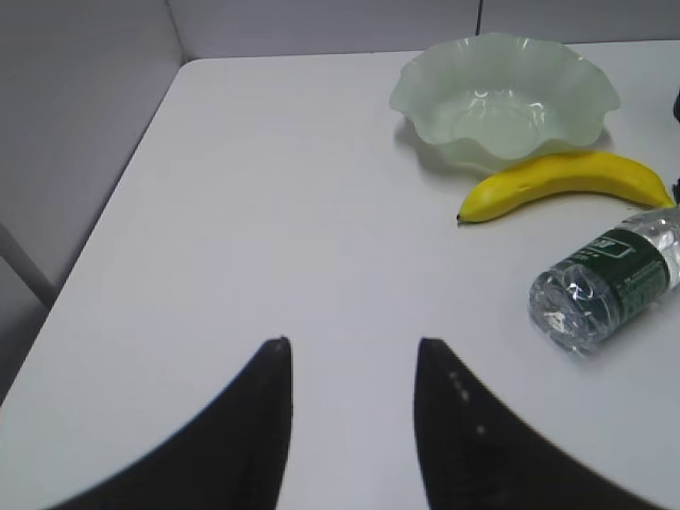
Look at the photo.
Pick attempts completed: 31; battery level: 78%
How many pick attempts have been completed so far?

31 pick attempts

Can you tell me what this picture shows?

A robot gripper's dark fingers reach over a white tabletop with a pale green wavy-edged bowl, a yellow banana and a clear bottle with a green label lying on its side.

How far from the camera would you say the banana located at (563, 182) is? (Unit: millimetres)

Along the camera's viewing axis, the banana located at (563, 182) is 473 mm out.

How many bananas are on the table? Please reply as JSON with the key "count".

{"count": 1}

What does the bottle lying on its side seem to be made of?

Clear plastic

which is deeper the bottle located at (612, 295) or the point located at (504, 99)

For the bottle located at (612, 295) versus the point located at (504, 99), the deeper object is the point located at (504, 99).

